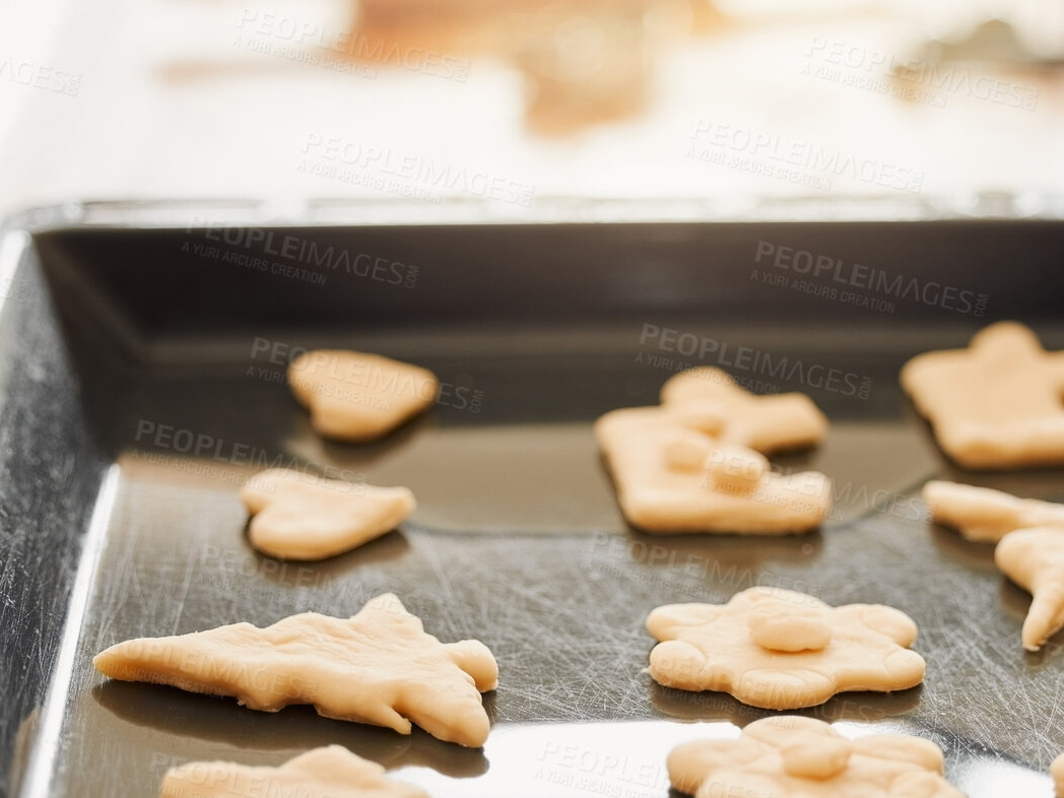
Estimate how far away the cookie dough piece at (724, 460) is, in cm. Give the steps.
Edge pixels: (594, 429), (827, 429)
Physical span: about 6.6 cm
Apparent span = 827 - 594 = 233 px
Focal length: about 3490 px
Depth = focal length * physical span / apparent span = 3490 * 6.6 / 233 = 98.9 cm
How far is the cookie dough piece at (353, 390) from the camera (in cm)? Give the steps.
Edge pixels: (288, 384), (439, 384)
Physical span: about 4.4 cm
Apparent span = 439 - 288 = 151 px
Depth = focal length * physical span / apparent span = 3490 * 4.4 / 151 = 101.7 cm
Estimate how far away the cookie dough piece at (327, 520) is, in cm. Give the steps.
Edge pixels: (240, 491), (407, 518)
Physical span: about 4.7 cm
Apparent span = sqrt((407 - 240)^2 + (518 - 491)^2) = 169 px
Depth = focal length * physical span / apparent span = 3490 * 4.7 / 169 = 97.1 cm
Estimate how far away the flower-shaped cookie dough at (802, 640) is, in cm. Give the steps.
Edge pixels: (648, 657), (924, 659)
Physical span: about 7.2 cm
Apparent span = sqrt((924 - 648)^2 + (659 - 657)^2) = 276 px
Depth = focal length * physical span / apparent span = 3490 * 7.2 / 276 = 91.0 cm
